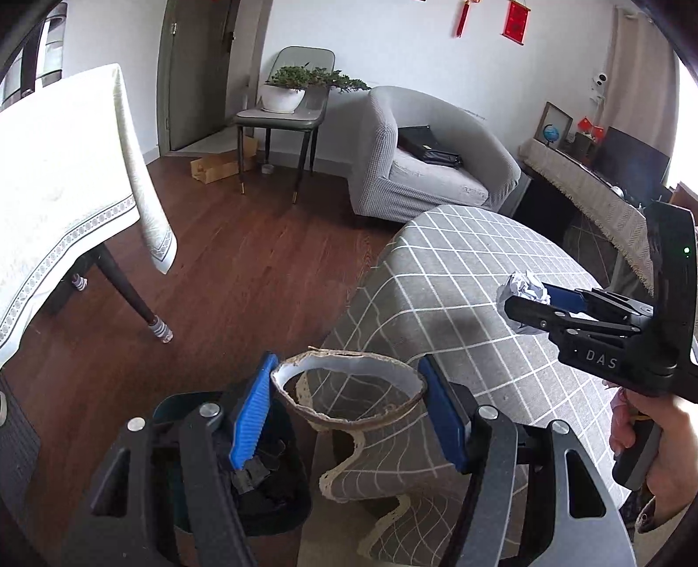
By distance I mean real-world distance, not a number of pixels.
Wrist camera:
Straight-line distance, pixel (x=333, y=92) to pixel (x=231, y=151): seventy-five centimetres.
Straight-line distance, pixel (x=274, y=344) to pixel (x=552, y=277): sixty-nine centimetres.
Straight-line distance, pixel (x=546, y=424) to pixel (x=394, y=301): seventeen centimetres.
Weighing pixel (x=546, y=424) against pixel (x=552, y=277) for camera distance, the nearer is pixel (x=546, y=424).
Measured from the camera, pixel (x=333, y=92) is one hundred twenty-five centimetres away.
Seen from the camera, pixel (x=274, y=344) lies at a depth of seventy-four centimetres.
